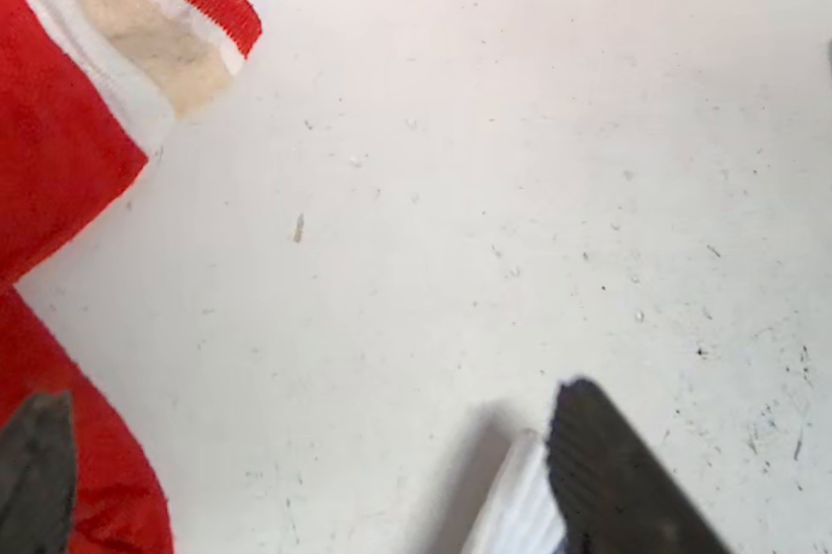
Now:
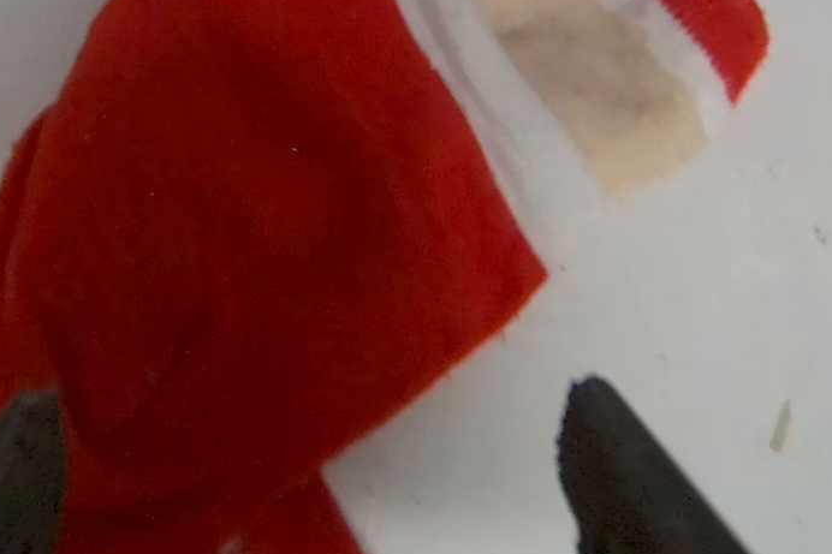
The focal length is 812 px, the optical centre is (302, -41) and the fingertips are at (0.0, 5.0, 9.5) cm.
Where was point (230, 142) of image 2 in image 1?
out of view
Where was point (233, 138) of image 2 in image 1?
out of view
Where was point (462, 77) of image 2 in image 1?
[83, 56]
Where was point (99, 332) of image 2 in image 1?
out of view
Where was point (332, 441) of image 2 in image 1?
[20, 267]
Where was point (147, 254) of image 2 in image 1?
out of view
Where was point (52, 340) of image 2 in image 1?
out of view
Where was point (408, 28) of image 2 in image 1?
[48, 33]
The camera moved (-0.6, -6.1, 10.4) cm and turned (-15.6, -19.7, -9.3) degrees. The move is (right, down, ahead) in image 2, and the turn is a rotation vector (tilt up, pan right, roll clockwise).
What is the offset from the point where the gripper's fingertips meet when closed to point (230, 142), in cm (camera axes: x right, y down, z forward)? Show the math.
In image 1: out of view, so can't triangulate
Depth by eye ≈ 12.4 cm
Right of the camera ≈ -1.1 cm
Down from the camera ≈ 2.6 cm
Offset = (right, down, depth) - fingertips = (-1.1, 2.6, 12.4) - (0.0, 5.0, 9.5) = (-1.1, -2.4, 2.9) cm
Between the fingers? no
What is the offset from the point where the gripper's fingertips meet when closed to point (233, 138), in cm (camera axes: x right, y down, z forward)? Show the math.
In image 1: out of view, so can't triangulate
Depth by eye ≈ 12.4 cm
Right of the camera = (x - centre x) · depth / focal length = (233 - 302) · 12.4 / 812 = -1.1 cm
Down from the camera = (y - centre y) · depth / focal length = (138 - (-41)) · 12.4 / 812 = 2.7 cm
Offset = (right, down, depth) - fingertips = (-1.1, 2.7, 12.4) - (0.0, 5.0, 9.5) = (-1.1, -2.3, 2.9) cm
Between the fingers? no
